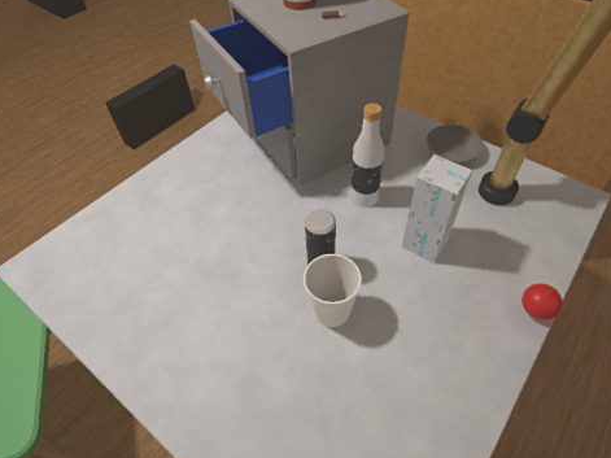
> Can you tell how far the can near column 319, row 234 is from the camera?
Looking through the camera, the can near column 319, row 234 is about 70.5 cm away.
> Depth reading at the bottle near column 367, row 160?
The camera's distance to the bottle near column 367, row 160 comes out to 80.1 cm.
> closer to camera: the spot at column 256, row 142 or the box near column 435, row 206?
Of the spot at column 256, row 142 and the box near column 435, row 206, the camera is closer to the box near column 435, row 206.
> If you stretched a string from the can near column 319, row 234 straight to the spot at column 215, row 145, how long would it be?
The can near column 319, row 234 and the spot at column 215, row 145 sit about 47.1 cm from each other.
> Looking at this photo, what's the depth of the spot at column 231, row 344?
The z-distance from the camera to the spot at column 231, row 344 is 73.2 cm.
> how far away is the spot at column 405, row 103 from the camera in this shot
The depth of the spot at column 405, row 103 is 148.4 cm.
